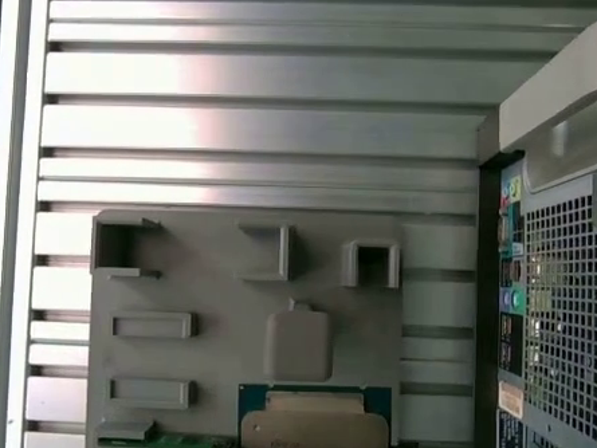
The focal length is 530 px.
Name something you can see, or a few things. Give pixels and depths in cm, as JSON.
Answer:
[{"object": "narrow green memory stick", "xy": [167, 440], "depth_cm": 34.5}, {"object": "tray", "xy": [192, 264], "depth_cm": 37.2}]

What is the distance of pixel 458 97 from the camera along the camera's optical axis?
1.274 ft

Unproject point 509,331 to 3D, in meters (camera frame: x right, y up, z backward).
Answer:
(0.133, -0.069, -0.337)

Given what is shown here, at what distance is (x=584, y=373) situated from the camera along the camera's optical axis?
0.246 m

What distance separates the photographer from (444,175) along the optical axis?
383 millimetres

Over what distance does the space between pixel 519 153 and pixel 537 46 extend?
11.3 cm

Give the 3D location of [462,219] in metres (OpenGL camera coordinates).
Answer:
(0.115, 0.003, -0.381)

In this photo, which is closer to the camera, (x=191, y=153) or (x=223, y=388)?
(x=223, y=388)

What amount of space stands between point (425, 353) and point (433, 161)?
135mm

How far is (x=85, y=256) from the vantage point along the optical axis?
38.2 centimetres

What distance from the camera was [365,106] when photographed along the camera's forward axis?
0.391 metres

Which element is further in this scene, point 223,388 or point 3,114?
point 3,114

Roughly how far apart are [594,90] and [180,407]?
0.296 meters

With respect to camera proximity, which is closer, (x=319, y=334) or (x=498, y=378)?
(x=319, y=334)

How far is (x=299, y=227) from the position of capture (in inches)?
14.76

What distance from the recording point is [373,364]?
1.195 ft

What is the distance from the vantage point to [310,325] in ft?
0.754

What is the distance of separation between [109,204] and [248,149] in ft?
0.358
